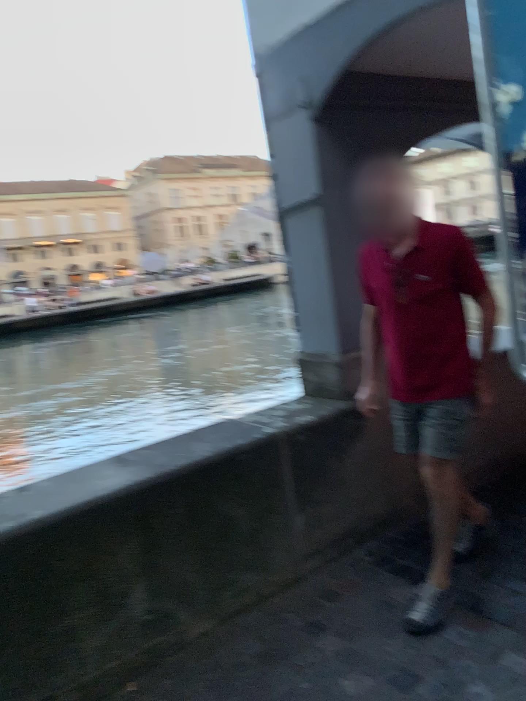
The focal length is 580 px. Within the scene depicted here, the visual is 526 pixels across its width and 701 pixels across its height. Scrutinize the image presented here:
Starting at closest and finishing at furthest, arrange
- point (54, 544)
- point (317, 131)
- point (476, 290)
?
point (54, 544), point (476, 290), point (317, 131)

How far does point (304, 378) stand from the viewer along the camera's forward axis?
2955 millimetres

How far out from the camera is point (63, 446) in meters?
2.55

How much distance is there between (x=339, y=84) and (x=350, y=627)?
2346 mm

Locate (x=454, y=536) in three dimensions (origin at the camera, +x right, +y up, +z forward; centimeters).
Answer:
(89, -90, 268)

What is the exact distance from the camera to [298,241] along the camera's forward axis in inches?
110

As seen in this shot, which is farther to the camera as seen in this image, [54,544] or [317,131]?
[317,131]

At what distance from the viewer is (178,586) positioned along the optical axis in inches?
86.8

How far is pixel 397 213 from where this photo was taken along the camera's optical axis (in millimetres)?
2076

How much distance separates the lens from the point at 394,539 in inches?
108

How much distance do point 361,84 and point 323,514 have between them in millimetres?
2046

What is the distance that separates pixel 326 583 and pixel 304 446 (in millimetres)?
581

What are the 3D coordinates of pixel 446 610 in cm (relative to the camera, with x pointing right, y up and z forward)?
(69, -100, 216)

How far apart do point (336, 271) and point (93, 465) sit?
141 centimetres

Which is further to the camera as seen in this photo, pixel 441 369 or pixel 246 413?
pixel 246 413

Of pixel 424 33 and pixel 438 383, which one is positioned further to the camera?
pixel 424 33

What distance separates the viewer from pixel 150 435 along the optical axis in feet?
8.45

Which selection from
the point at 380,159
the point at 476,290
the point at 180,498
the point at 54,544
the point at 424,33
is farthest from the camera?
the point at 380,159

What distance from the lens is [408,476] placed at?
9.68 ft

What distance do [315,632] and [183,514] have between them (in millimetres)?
659

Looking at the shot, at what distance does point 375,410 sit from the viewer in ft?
9.12

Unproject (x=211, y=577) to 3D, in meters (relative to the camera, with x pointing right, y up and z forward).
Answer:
(-0.20, -0.93, 2.29)

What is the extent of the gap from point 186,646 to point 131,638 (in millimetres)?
226
